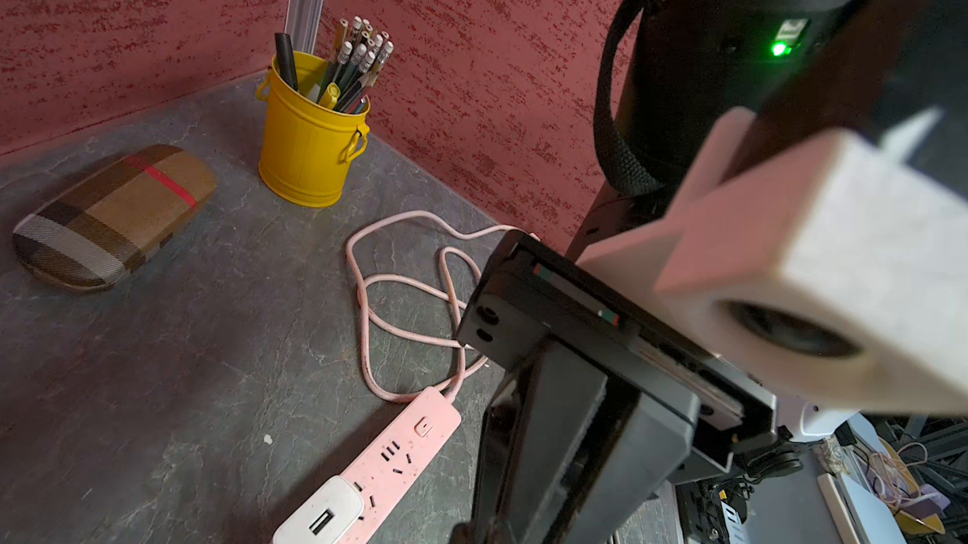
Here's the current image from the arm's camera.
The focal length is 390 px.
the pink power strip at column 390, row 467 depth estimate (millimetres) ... 303
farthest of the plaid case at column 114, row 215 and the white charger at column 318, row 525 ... plaid case
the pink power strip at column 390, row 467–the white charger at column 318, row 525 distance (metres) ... 0.10
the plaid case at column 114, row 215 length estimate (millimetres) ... 155
